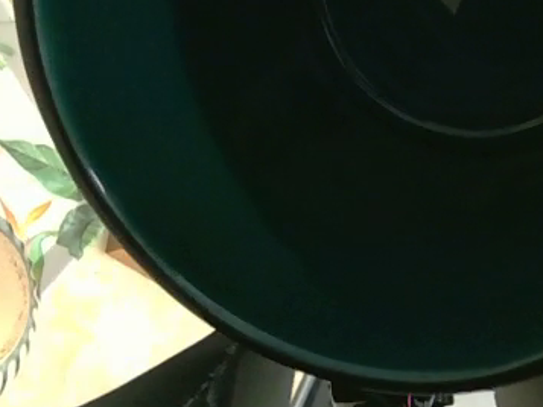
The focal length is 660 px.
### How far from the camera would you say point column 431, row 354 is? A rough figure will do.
About 9 cm from the camera.

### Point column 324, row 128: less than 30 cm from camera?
Yes.

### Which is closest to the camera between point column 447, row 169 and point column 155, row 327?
Going with point column 447, row 169.

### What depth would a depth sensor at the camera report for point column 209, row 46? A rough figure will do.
Maybe 12 cm.

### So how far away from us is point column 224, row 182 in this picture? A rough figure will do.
11 cm, roughly.

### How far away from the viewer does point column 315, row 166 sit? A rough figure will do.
The depth is 12 cm.

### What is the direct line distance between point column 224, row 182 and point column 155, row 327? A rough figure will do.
Looks like 39 cm.

